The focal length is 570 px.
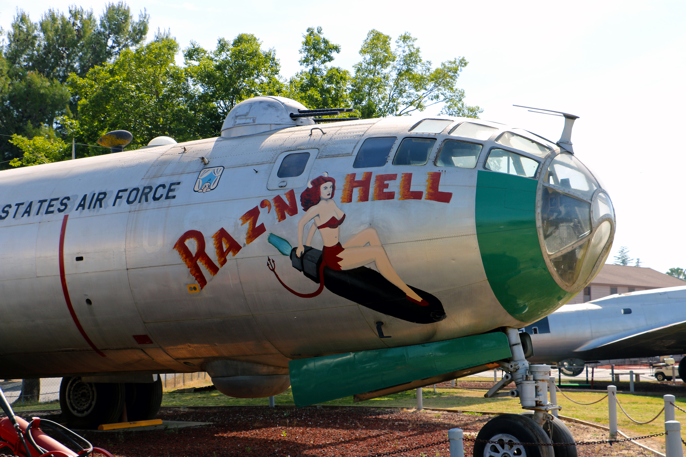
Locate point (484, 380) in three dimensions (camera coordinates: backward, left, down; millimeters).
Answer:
(-25109, -6214, 6676)

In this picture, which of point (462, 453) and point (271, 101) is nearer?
point (462, 453)

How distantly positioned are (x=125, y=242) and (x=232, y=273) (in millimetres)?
1805

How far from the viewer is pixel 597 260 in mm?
7199

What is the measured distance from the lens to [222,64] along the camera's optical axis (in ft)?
69.3

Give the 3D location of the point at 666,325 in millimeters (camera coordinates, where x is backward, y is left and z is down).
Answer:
(-22141, -12548, 3752)

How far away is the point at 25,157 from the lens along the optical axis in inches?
822

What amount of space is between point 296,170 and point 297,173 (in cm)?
6

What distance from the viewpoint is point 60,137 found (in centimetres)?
3766

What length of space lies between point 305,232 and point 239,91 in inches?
579

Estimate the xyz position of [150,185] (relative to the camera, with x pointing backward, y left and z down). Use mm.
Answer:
(-8664, 2914, -646)

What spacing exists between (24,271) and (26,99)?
111 ft

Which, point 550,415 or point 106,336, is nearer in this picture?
point 550,415

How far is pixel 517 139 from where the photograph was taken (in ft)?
24.5

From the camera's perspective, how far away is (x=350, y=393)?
758 cm

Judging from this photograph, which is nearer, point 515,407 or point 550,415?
point 550,415

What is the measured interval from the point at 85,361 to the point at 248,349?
10.1ft

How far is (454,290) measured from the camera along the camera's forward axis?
6949 millimetres

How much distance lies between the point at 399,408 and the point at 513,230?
9218 millimetres

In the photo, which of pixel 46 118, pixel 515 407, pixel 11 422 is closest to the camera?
pixel 11 422

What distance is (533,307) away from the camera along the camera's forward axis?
23.5 ft

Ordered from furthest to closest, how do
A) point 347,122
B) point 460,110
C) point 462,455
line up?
point 460,110
point 347,122
point 462,455

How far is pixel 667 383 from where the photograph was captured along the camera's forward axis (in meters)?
23.4
